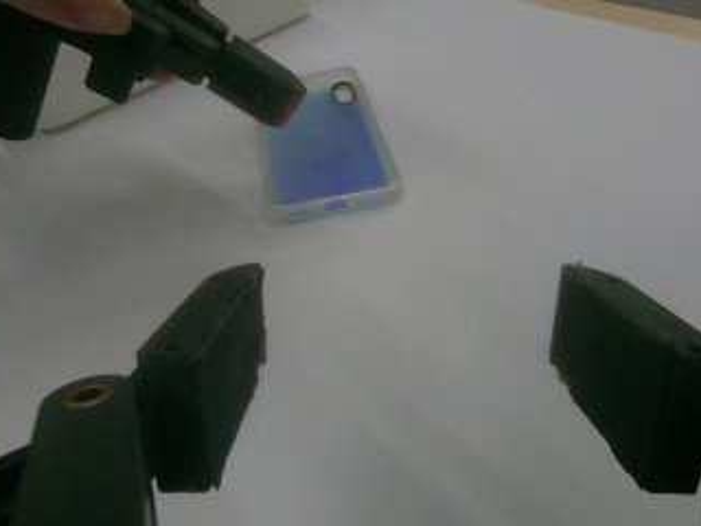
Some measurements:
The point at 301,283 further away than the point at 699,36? Nope.
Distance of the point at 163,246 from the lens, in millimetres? The range from the camera to the point at 163,246 is 247 mm.
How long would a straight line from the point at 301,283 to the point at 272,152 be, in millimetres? Measured point to point, the point at 301,283 and the point at 272,152 are 107 mm apart.
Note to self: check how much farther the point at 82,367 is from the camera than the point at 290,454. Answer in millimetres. The extra depth of the point at 82,367 over the point at 290,454 is 36 mm.
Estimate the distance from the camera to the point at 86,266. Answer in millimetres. Along the camera's viewing axis, the point at 86,266 is 244 mm out.
